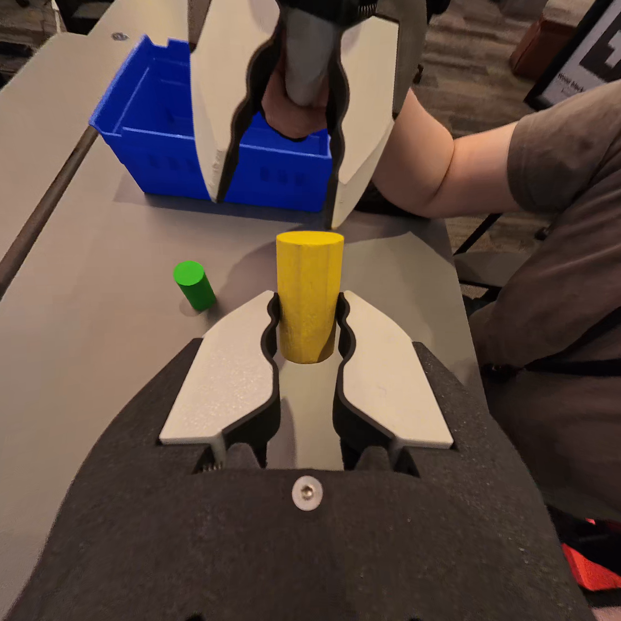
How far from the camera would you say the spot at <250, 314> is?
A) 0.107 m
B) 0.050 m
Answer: A
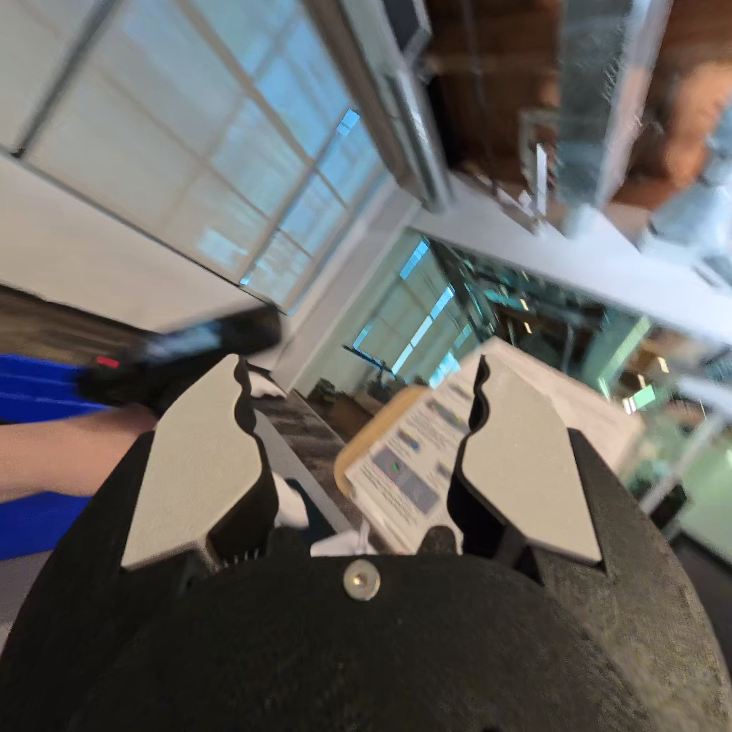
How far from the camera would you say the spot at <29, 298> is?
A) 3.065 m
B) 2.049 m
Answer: B
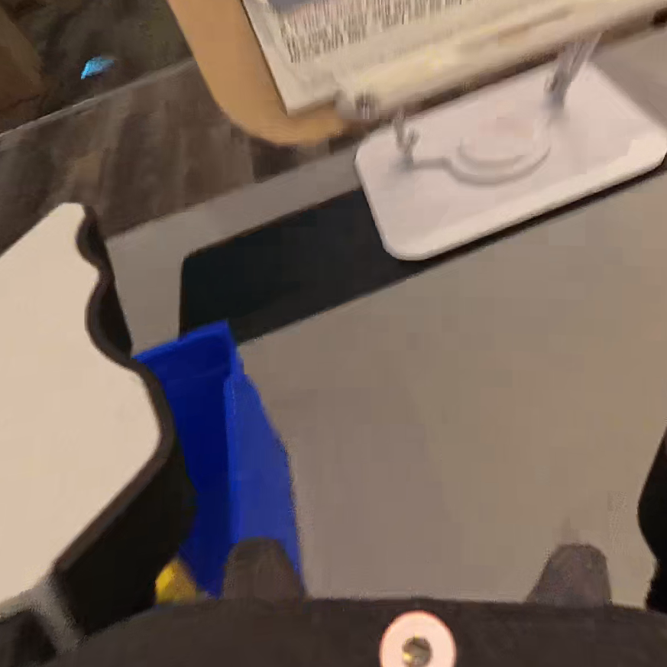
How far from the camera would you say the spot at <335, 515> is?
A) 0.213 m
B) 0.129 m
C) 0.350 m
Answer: C
